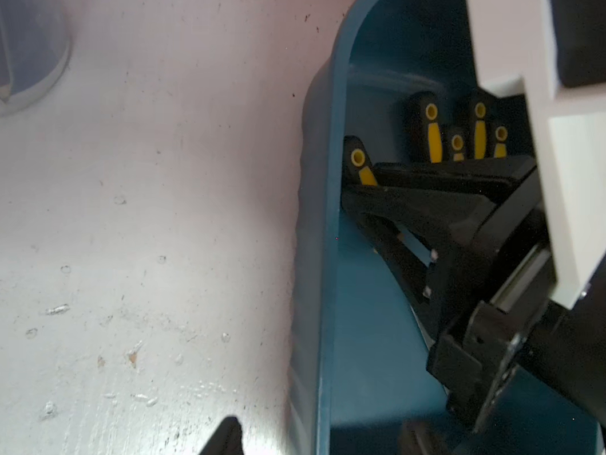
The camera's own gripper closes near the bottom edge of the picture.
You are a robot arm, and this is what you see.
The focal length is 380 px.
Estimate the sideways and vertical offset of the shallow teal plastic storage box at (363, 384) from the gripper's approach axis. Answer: right 23 millimeters, down 81 millimeters
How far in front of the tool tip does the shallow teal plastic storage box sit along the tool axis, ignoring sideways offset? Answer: approx. 89 millimeters
